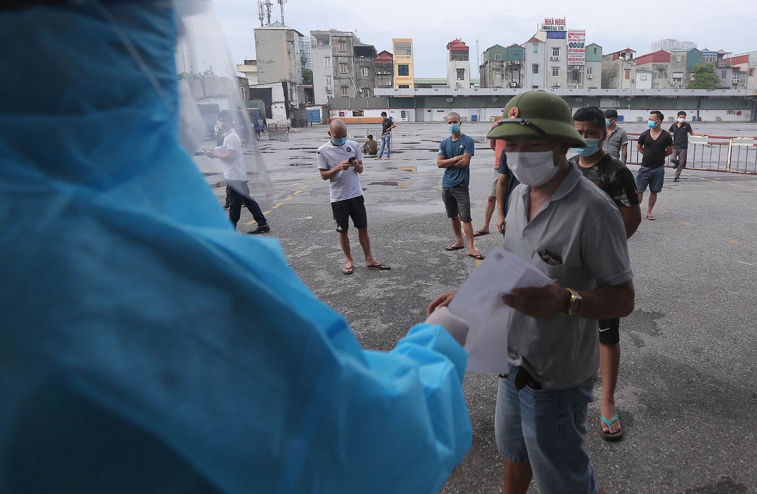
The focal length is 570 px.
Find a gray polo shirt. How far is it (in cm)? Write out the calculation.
Pixel: (580, 271)
Edge pixels: (552, 387), (577, 169)
Size in the image = sqrt((577 - 552)^2 + (387 - 169)^2) = 219 px
Real size ≈ 70.1 cm
Depth = focal length * real size / size in the image = 570 * 70.1 / 219 = 182.5 cm
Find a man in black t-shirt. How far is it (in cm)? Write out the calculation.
Pixel: (632, 218)
Edge pixels: (596, 106), (616, 438)
Size in the image = sqrt((616 - 596)^2 + (438 - 106)^2) = 333 px
Real size ≈ 172.4 cm
Depth = focal length * real size / size in the image = 570 * 172.4 / 333 = 295.1 cm
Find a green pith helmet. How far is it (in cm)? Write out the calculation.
Pixel: (537, 119)
Edge pixels: (502, 117), (572, 121)
Size in the image = sqrt((572 - 502)^2 + (121 - 117)^2) = 70 px
Real size ≈ 22.9 cm
Depth = focal length * real size / size in the image = 570 * 22.9 / 70 = 186.5 cm
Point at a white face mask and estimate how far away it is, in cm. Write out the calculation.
Pixel: (532, 167)
Edge pixels: (507, 163), (557, 169)
Size in the image = sqrt((557 - 507)^2 + (169 - 163)^2) = 50 px
Real size ≈ 16.5 cm
Depth = focal length * real size / size in the image = 570 * 16.5 / 50 = 188.1 cm
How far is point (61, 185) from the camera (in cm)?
85.3
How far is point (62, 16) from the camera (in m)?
0.86
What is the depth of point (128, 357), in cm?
83.8
